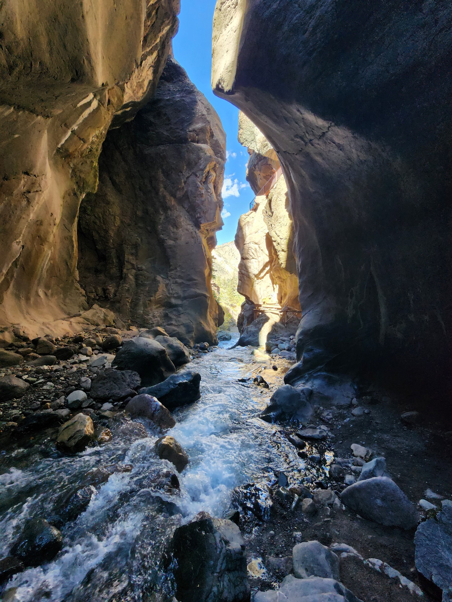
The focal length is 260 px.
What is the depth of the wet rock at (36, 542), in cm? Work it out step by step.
Edges: (53, 526), (24, 564)
Physical size ≈ 29.5 cm
Size in the image = √((53 - 24)² + (564 - 526)²) = 48 px
Depth = focal length · physical size / size in the image = 260 · 29.5 / 48 = 159.8 cm
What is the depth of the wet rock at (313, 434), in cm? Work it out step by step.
Edges: (295, 434), (326, 434)
Physical size ≈ 37.4 cm
Size in the image = 326 - 295 = 31 px
Depth = focal length · physical size / size in the image = 260 · 37.4 / 31 = 313.7 cm
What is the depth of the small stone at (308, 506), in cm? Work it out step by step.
Edges: (309, 498), (309, 515)
Physical size ≈ 13.3 cm
Size in the image = 515 - 498 = 17 px
Depth = focal length · physical size / size in the image = 260 · 13.3 / 17 = 203.4 cm
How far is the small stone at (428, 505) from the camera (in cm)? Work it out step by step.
Edges: (419, 500), (435, 510)
Physical size ≈ 13.7 cm
Size in the image = √((435 - 419)² + (510 - 500)²) = 19 px
Depth = focal length · physical size / size in the image = 260 · 13.7 / 19 = 187.5 cm
